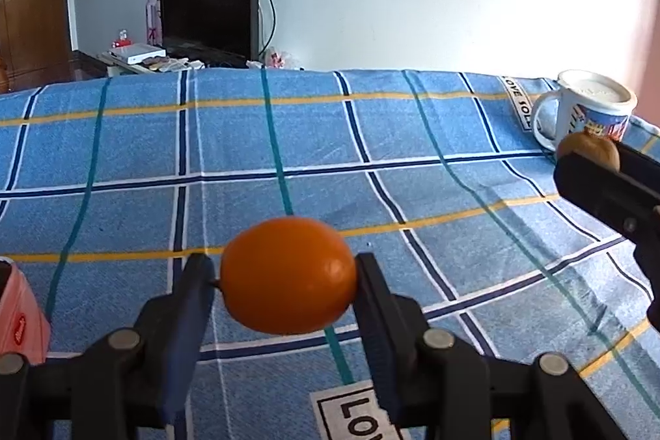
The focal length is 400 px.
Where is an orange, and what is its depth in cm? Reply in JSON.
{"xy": [286, 274], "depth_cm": 10.1}
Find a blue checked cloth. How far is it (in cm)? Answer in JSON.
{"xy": [98, 183], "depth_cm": 29.6}
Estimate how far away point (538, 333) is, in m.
0.176
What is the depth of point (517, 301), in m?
0.201
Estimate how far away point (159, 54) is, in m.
2.039
